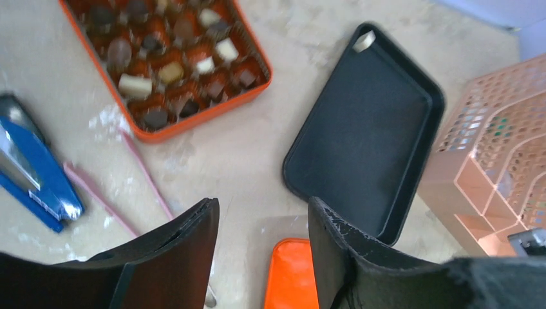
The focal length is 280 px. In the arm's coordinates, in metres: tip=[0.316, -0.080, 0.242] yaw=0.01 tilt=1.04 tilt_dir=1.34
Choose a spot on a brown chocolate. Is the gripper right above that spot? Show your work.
Brown chocolate: pixel (156, 117)
Where the gripper would land: (200, 201)
Gap right in the image ≈ -0.061 m
Gap up in the image ≈ 0.101 m
Image right, in the arm's axes = (cos(yaw), sin(yaw)) = (cos(0.01), sin(0.01)) = (1.000, 0.010)
Image up, in the arm's axes = (-sin(yaw), cos(yaw)) = (-0.010, 1.000)
Move = gap right × image right + gap up × image up = -0.061 × (1.000, 0.010) + 0.101 × (-0.010, 1.000) = (-0.062, 0.100) m
Goal = tip + move = (0.316, -0.080) + (-0.062, 0.100) = (0.254, 0.020) m
Distance to move = √((-0.062)² + 0.100²) = 0.118 m
Lined up (within 0.02 m)? 0.118 ≥ 0.02, so no
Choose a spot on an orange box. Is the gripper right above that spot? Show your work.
Orange box: pixel (149, 136)
Where the gripper would land: (200, 201)
Gap right in the image ≈ -0.065 m
Gap up in the image ≈ 0.069 m
Image right, in the arm's axes = (cos(yaw), sin(yaw)) = (cos(0.01), sin(0.01)) = (1.000, 0.010)
Image up, in the arm's axes = (-sin(yaw), cos(yaw)) = (-0.010, 1.000)
Move = gap right × image right + gap up × image up = -0.065 × (1.000, 0.010) + 0.069 × (-0.010, 1.000) = (-0.066, 0.068) m
Goal = tip + move = (0.316, -0.080) + (-0.066, 0.068) = (0.250, -0.012) m
Distance to move = √((-0.066)² + 0.068²) = 0.095 m
Lined up (within 0.02 m)? 0.095 ≥ 0.02, so no
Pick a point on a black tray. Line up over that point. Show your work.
Black tray: pixel (355, 160)
Where the gripper would land: (200, 201)
Gap right in the image ≈ 0.250 m
Gap up in the image ≈ 0.071 m
Image right, in the arm's axes = (cos(yaw), sin(yaw)) = (cos(0.01), sin(0.01)) = (1.000, 0.010)
Image up, in the arm's axes = (-sin(yaw), cos(yaw)) = (-0.010, 1.000)
Move = gap right × image right + gap up × image up = 0.250 × (1.000, 0.010) + 0.071 × (-0.010, 1.000) = (0.249, 0.073) m
Goal = tip + move = (0.316, -0.080) + (0.249, 0.073) = (0.565, -0.007) m
Distance to move = √(0.249² + 0.073²) = 0.259 m
Lined up already (within 0.02 m)? 0.259 ≥ 0.02, so no
